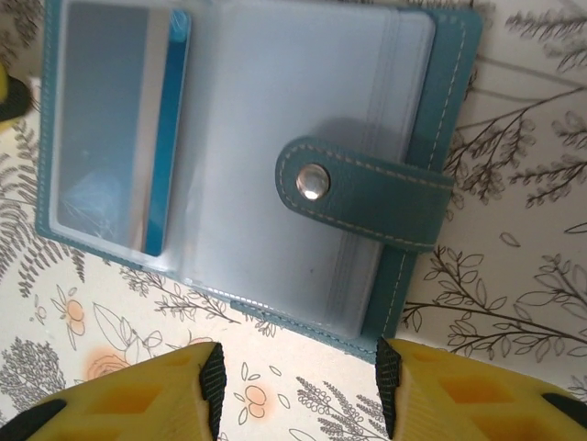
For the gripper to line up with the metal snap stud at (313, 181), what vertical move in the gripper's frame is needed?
up by 4 cm
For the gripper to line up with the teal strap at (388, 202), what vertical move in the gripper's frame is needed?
up by 4 cm
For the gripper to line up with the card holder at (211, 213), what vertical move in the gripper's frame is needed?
up by 2 cm
